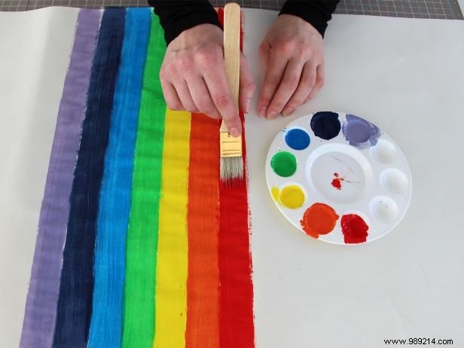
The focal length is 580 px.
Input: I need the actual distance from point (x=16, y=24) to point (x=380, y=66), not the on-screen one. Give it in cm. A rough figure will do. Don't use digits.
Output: Forty-seven centimetres.
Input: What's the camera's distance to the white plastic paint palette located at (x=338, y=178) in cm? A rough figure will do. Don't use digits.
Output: Sixty-six centimetres.
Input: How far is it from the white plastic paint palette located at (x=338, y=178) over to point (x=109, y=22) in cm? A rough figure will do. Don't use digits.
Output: Thirty-six centimetres.
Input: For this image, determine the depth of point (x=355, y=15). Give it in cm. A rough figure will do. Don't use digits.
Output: Seventy-eight centimetres.
